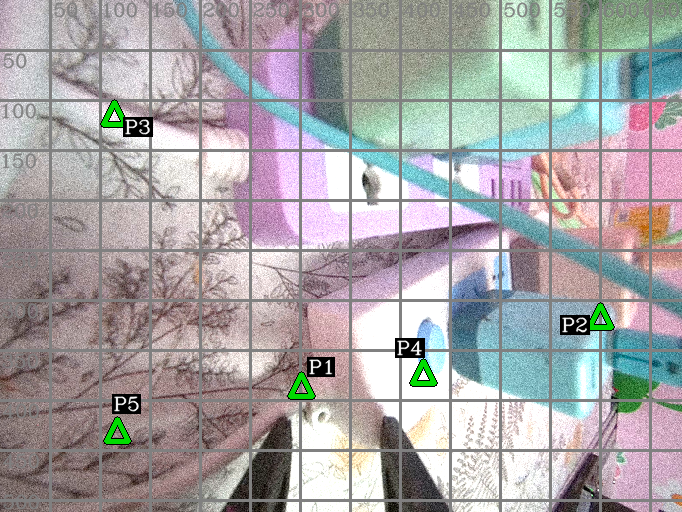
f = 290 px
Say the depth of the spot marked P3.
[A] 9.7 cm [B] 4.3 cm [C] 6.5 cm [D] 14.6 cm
C
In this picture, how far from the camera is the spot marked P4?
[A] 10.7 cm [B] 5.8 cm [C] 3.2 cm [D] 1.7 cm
A
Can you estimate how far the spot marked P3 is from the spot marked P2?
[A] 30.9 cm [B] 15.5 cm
B
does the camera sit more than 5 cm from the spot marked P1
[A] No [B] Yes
B
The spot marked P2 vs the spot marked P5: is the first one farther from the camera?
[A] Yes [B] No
A
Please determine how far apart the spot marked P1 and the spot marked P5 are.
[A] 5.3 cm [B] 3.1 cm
A
